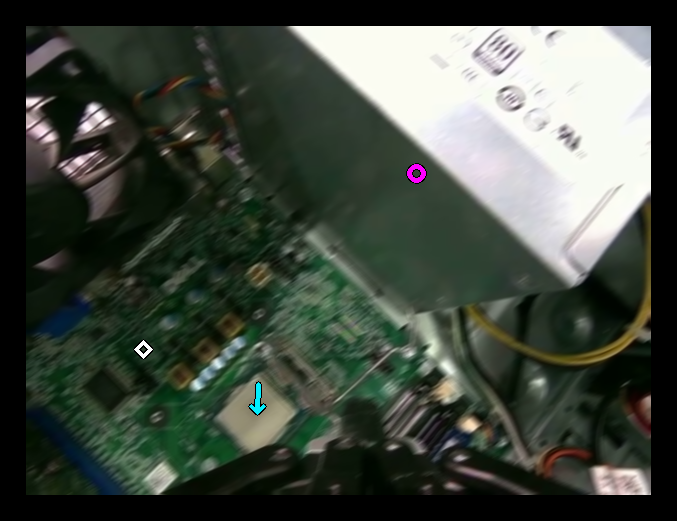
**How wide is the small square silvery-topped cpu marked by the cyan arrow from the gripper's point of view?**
From the image, the width of the small square silvery-topped cpu marked by the cyan arrow is estimated at 1.3 in.

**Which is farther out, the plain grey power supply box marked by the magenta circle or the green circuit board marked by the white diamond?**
Between the plain grey power supply box marked by the magenta circle and the green circuit board marked by the white diamond, the one lying at greater depth is the green circuit board.

